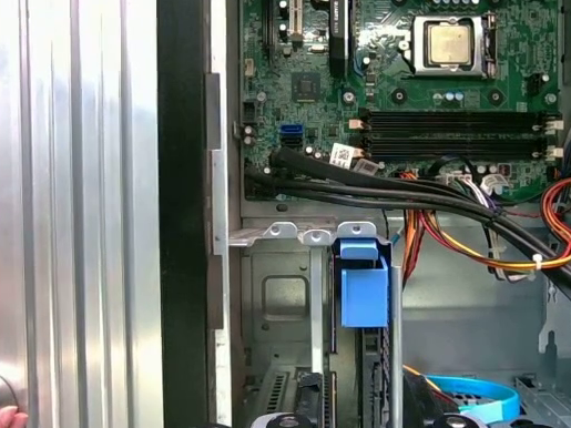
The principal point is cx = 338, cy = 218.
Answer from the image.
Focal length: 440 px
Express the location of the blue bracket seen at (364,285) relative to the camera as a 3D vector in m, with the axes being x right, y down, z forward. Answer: (0.012, 0.030, 0.197)
